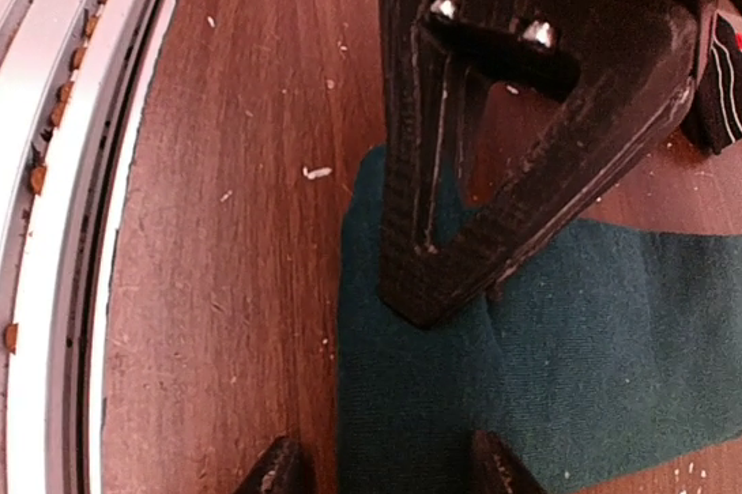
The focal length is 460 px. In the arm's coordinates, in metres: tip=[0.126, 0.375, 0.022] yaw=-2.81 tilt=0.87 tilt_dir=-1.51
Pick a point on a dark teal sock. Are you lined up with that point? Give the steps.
Dark teal sock: at (622, 355)
Spot straight below the gripper: (375, 453)
Offset right in the picture ≈ 0.085 m
Offset up in the picture ≈ 0.022 m
Picture right, in the arm's axes = (cos(yaw), sin(yaw)) = (cos(-2.81), sin(-2.81)) = (-0.946, -0.326)
Picture up, in the arm's axes = (-sin(yaw), cos(yaw)) = (0.326, -0.946)
Move = offset right × picture right + offset up × picture up = 0.085 × (-0.946, -0.326) + 0.022 × (0.326, -0.946) = (-0.073, -0.049) m
New position = tip + move = (0.126, 0.375) + (-0.073, -0.049) = (0.053, 0.326) m
Distance to move = √((-0.073)² + (-0.049)²) = 0.088 m
Lined up (within 0.02 m)? 0.088 ≥ 0.02, so no
